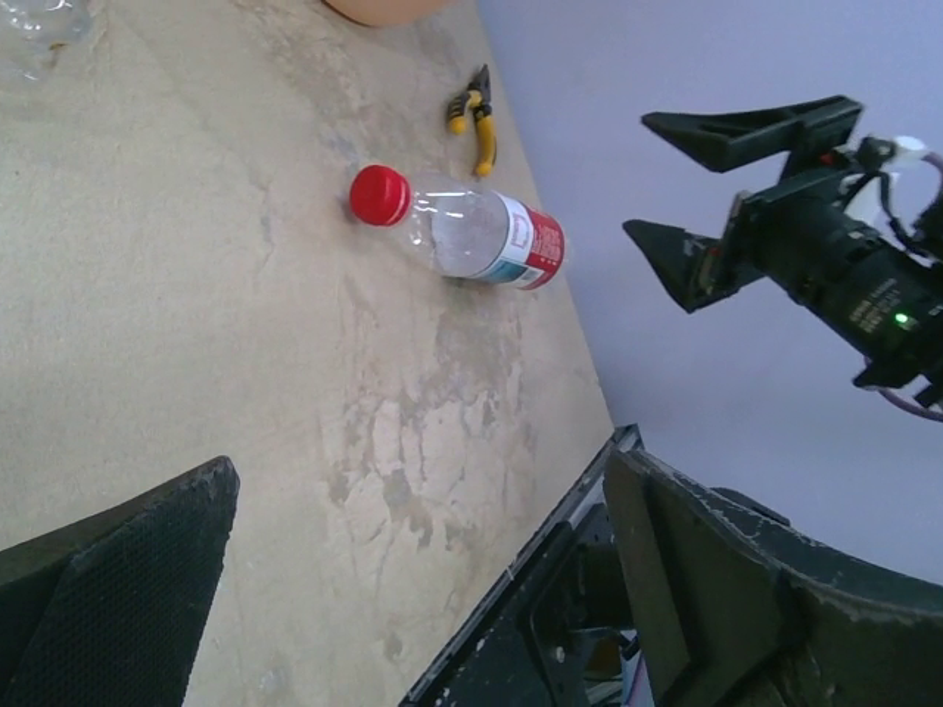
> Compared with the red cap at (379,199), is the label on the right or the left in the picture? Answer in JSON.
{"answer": "right"}
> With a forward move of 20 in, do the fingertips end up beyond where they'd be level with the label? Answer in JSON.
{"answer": true}
